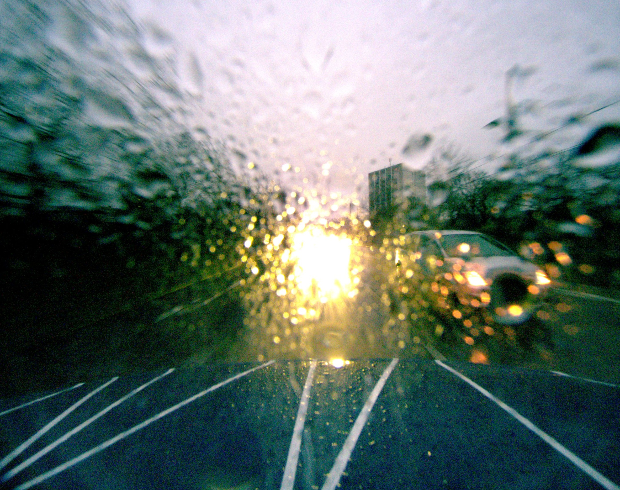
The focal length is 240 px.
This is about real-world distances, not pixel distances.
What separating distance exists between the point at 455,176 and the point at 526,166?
83.8 feet

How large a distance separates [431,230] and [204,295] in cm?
6768

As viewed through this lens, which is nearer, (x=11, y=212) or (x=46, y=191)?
(x=11, y=212)

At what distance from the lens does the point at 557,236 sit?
101 feet

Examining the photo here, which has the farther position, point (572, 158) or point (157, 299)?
point (572, 158)

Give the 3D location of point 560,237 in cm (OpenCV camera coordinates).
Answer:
(3245, -102, 3005)

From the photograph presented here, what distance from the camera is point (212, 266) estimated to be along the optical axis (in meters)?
13.2

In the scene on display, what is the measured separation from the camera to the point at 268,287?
8264 millimetres

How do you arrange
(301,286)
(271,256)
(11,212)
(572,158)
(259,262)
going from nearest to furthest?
(301,286) < (11,212) < (259,262) < (271,256) < (572,158)

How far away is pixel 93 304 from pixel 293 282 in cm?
556

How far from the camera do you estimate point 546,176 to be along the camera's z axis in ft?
96.3

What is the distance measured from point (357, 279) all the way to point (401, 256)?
121 inches

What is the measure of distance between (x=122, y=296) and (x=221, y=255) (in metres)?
11.6

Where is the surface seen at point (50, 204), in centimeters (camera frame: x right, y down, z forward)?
(-1220, -190, 1153)

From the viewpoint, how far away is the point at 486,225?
47.3 meters

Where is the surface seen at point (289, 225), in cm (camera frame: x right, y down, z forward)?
(-439, -420, 5126)

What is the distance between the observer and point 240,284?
8.91 meters

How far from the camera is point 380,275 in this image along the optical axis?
9.76 m

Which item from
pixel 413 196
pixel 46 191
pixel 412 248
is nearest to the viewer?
pixel 412 248

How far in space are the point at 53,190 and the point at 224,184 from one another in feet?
32.1

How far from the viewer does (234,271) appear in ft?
42.3

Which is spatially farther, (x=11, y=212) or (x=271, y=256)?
(x=271, y=256)

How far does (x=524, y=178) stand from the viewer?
3194 centimetres
